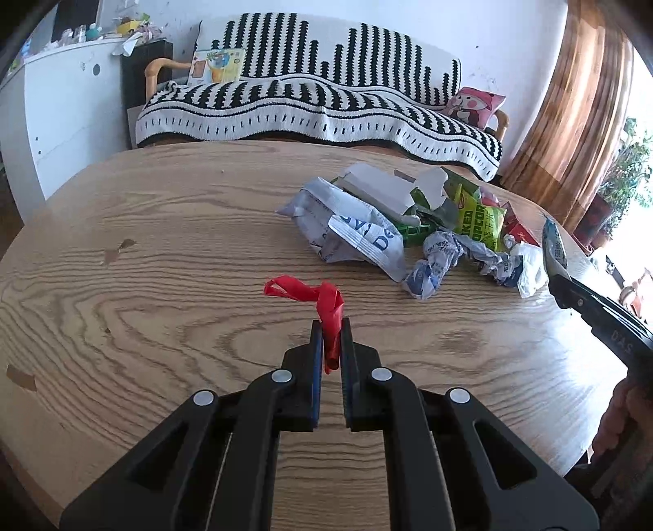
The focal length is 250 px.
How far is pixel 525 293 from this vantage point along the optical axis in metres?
0.212

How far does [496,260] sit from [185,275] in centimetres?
28.7

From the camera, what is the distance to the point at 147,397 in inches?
4.31

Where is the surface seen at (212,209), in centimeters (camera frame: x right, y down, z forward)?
(-12.2, -5.9, 24.3)

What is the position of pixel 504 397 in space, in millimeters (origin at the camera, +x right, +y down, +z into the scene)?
(143, 107, 144)

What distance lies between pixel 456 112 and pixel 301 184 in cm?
120.7

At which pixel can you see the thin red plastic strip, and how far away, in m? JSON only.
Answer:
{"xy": [327, 304], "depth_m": 0.124}

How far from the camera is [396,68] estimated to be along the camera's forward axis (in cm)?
107.5

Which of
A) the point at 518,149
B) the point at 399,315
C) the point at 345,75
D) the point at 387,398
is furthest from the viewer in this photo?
the point at 518,149

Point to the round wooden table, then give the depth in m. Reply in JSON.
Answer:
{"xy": [164, 261], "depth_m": 0.185}

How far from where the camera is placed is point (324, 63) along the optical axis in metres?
1.024

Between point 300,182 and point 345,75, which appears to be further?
point 345,75

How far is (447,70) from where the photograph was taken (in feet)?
3.562

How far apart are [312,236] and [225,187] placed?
0.149 metres

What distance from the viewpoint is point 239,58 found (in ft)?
3.008

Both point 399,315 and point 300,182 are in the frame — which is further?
point 300,182

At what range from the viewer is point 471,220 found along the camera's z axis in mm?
236

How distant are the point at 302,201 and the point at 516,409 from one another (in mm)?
255

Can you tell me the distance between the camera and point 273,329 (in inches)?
6.44
